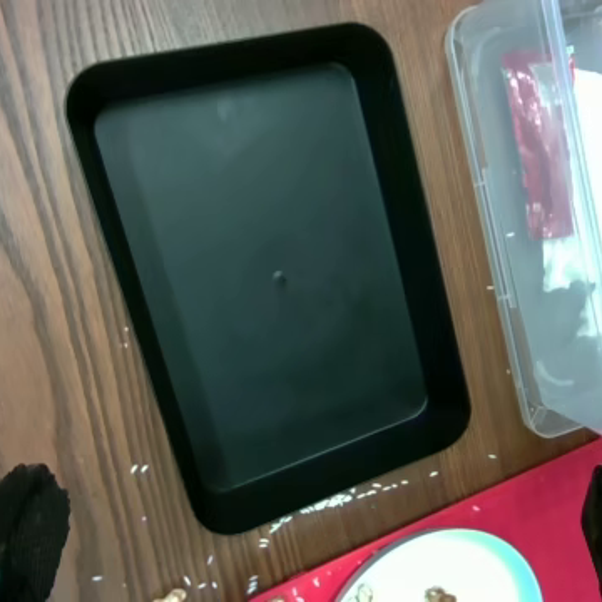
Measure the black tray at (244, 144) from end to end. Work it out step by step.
Actual size ≈ 28.3 cm
Endpoints: (215, 45), (350, 483)
Size in pixels = sqrt((350 - 215)^2 + (483 - 45)^2) = 458 px
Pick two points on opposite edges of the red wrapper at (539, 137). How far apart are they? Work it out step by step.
Actual size ≈ 13.2 cm
Endpoints: (526, 52), (555, 235)
Size in pixels = sqrt((555 - 526)^2 + (235 - 52)^2) = 185 px
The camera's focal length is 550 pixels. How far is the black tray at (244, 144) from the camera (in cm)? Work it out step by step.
Distance from the camera = focal length * actual size / size in pixels = 550 * 28.3 / 458 = 34.0 cm
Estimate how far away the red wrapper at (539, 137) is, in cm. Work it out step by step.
Distance from the camera = focal length * actual size / size in pixels = 550 * 13.2 / 185 = 39.2 cm
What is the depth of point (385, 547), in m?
0.388
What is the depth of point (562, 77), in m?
0.295
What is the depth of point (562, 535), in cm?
43.9
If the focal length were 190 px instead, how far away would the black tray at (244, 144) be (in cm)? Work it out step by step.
Distance from the camera = focal length * actual size / size in pixels = 190 * 28.3 / 458 = 11.7 cm
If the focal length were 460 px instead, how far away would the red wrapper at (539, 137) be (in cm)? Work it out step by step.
Distance from the camera = focal length * actual size / size in pixels = 460 * 13.2 / 185 = 32.8 cm
